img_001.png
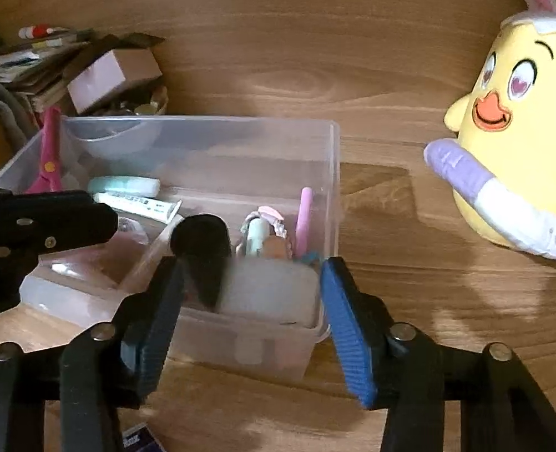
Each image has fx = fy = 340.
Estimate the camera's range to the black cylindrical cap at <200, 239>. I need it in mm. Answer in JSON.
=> {"answer_mm": 144}
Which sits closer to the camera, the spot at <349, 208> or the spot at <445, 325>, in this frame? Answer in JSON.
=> {"answer": "spot at <445, 325>"}
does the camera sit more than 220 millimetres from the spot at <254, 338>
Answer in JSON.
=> {"answer": false}
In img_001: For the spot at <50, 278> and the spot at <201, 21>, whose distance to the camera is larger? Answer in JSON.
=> {"answer": "spot at <201, 21>"}
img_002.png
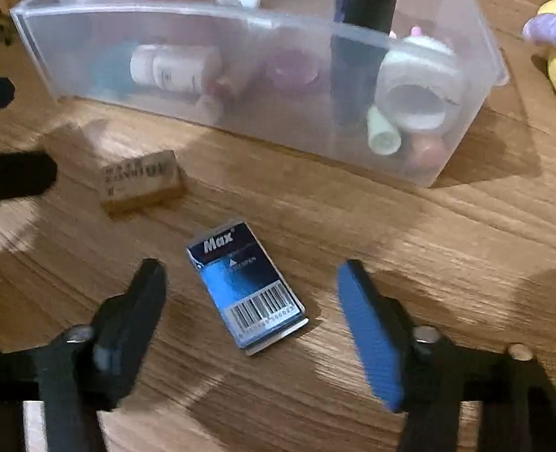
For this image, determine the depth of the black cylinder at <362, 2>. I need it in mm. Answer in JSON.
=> {"answer_mm": 107}
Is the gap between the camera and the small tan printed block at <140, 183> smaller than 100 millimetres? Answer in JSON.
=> {"answer": false}
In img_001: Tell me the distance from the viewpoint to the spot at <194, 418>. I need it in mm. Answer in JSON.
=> {"answer_mm": 170}
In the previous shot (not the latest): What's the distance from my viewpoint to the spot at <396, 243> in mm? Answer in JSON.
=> {"answer_mm": 254}
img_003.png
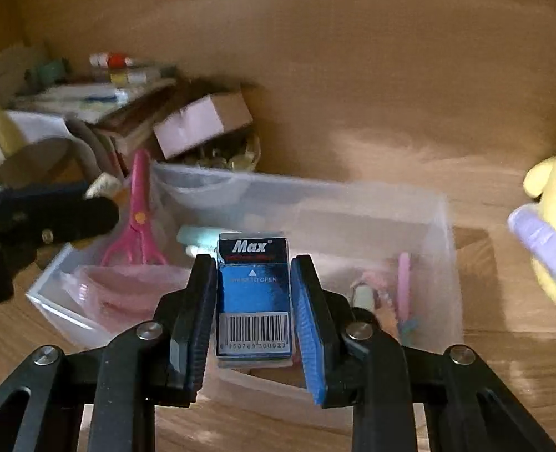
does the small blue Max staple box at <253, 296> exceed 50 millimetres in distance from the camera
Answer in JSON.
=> {"answer": true}
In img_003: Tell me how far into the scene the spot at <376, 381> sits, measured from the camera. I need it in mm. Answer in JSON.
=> {"answer_mm": 67}
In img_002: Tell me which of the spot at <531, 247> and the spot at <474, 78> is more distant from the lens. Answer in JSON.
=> {"answer": "spot at <531, 247>"}
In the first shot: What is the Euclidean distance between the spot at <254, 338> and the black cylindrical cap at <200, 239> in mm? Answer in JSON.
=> {"answer_mm": 50}
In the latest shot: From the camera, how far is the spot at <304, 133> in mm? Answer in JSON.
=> {"answer_mm": 344}
